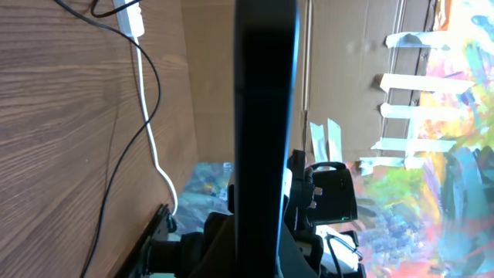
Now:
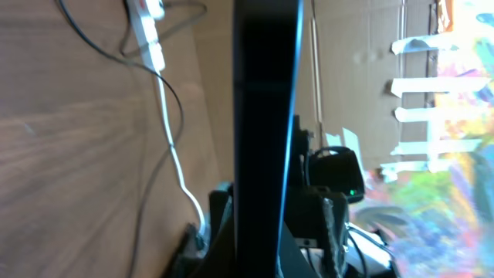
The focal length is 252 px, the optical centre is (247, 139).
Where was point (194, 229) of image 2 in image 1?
[167, 211]
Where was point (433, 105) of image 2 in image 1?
[417, 104]
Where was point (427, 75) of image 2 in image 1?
[416, 73]
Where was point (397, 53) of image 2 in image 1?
[390, 47]
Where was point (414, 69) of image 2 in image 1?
[404, 66]
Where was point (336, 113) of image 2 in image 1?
[323, 103]
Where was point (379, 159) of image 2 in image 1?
[359, 152]
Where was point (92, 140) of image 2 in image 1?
[50, 110]
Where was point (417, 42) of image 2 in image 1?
[412, 37]
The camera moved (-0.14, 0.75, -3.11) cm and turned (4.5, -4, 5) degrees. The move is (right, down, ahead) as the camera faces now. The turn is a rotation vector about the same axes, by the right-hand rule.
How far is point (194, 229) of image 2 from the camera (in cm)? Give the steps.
Same point in image 1: (167, 211)
Lens distortion: small
Without the rotation = (167, 211) rotated by (-4.5, 4, -5) degrees = (192, 237)
Shift in y = 237 − 229 = 8 px, too small to triangulate
Estimated depth ≈ 69.2 cm
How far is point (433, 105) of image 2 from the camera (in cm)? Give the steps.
Same point in image 1: (417, 104)
Lens distortion: small
Without the rotation = (417, 104) rotated by (-4.5, 4, -5) degrees = (439, 107)
Shift in x = 439 − 433 = 6 px, too small to triangulate
Estimated depth ≈ 93.5 cm
